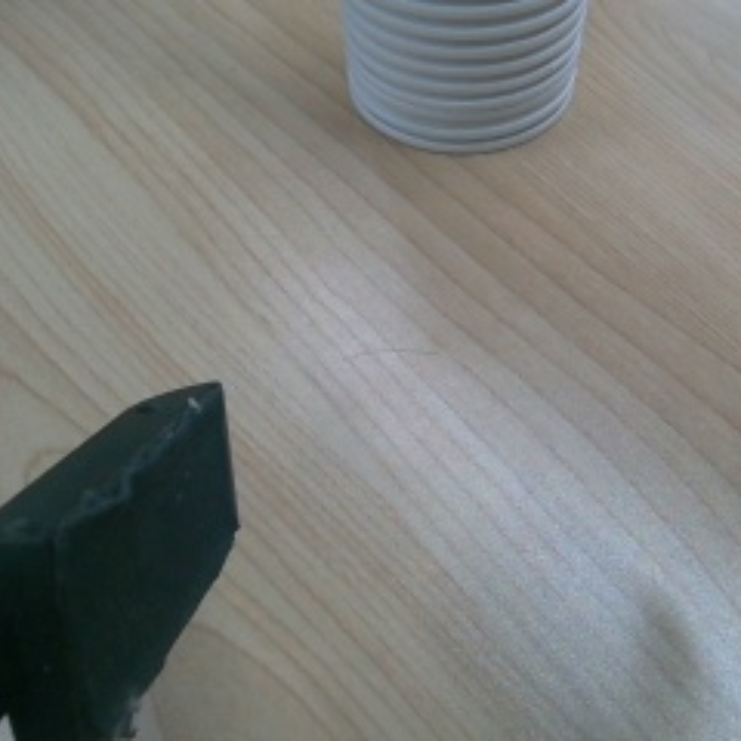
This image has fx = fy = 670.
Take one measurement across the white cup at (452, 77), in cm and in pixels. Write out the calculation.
Real size ~ 6.7 cm
Opposite edges: (350, 77), (575, 77)
Apparent size = 575 - 350 = 225 px
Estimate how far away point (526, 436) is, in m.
0.154
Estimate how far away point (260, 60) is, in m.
0.225
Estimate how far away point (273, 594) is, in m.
0.134
